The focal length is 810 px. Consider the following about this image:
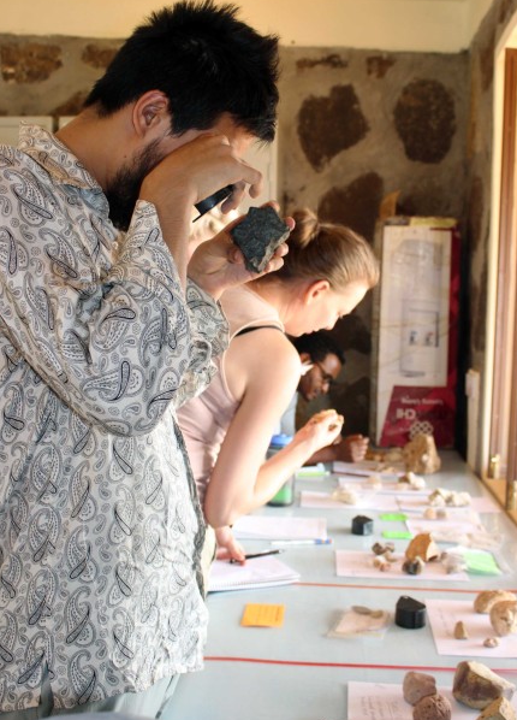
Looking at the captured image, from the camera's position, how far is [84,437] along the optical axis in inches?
34.4

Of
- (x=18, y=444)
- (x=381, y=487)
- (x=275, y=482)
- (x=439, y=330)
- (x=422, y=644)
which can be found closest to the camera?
(x=18, y=444)

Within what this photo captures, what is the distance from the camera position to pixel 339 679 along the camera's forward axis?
4.12 feet

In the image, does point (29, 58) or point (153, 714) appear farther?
point (29, 58)

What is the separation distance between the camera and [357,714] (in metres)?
1.15

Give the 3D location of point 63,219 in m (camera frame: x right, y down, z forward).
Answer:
(-0.21, -0.15, 0.86)

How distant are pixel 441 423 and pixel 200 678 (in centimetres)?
205

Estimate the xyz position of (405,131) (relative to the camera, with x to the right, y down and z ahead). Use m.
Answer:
(0.61, -0.94, 3.33)

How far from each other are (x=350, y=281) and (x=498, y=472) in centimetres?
118

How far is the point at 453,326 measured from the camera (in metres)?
3.08

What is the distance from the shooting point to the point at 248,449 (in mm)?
1481

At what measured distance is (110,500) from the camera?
0.88 metres

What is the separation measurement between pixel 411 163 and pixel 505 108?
0.68m

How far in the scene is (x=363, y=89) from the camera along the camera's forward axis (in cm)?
332

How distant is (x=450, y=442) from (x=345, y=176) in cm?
117

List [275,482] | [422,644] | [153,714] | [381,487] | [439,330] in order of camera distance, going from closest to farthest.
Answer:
[153,714]
[422,644]
[275,482]
[381,487]
[439,330]

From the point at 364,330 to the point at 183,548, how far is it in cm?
251

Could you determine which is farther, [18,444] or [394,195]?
[394,195]

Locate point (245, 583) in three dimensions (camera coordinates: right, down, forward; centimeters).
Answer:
(-3, 45, 165)

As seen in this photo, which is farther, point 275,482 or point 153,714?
point 275,482

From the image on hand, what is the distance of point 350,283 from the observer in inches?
70.3

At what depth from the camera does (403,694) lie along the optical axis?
1.19 metres

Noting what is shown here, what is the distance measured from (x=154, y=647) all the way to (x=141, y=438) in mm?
248
